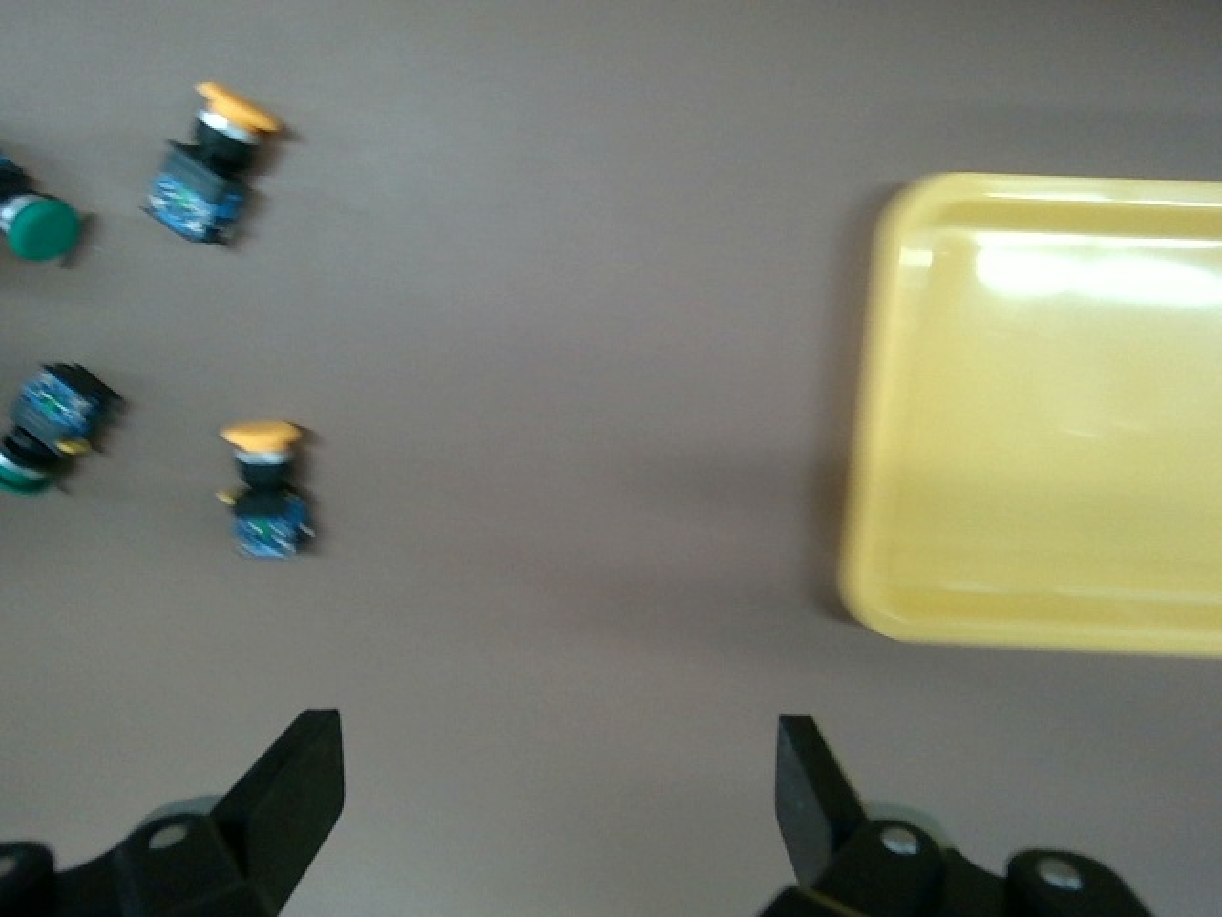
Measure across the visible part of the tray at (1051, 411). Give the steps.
Physical span ≈ 26.9 cm
Edge pixels: (1028, 646), (1046, 176)
Apparent span = √((1046 − 1028)² + (646 − 176)²) = 470 px
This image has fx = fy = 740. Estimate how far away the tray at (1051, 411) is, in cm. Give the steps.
Depth = focal length × physical span ÷ apparent span = 740 × 26.9 ÷ 470 = 42.4 cm
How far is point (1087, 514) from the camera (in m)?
0.449
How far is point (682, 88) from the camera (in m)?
0.408
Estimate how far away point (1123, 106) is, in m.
0.403
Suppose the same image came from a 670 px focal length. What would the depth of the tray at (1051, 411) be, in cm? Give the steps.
Depth = focal length × physical span ÷ apparent span = 670 × 26.9 ÷ 470 = 38.3 cm
